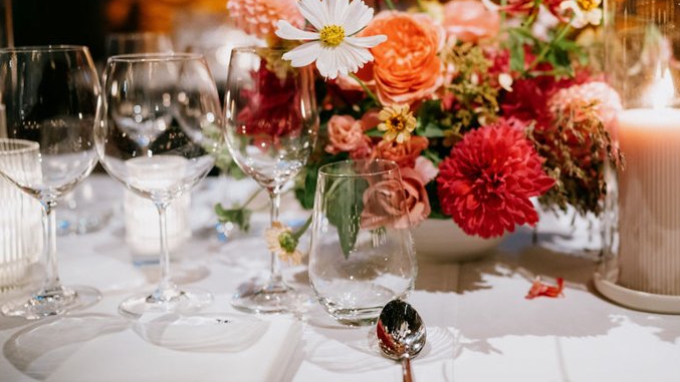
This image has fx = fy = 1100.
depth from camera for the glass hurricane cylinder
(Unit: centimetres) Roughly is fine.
The depth at the glass hurricane cylinder is 90 centimeters.
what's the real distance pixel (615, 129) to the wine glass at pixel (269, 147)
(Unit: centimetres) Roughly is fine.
The wine glass at pixel (269, 147) lies at a distance from pixel (615, 129) of about 29 centimeters.
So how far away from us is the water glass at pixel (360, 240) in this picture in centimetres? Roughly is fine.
The z-distance from the camera to the water glass at pixel (360, 240) is 81 centimeters.
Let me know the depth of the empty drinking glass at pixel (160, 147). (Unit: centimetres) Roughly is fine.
Measured from the camera, the empty drinking glass at pixel (160, 147) is 89 centimeters away.
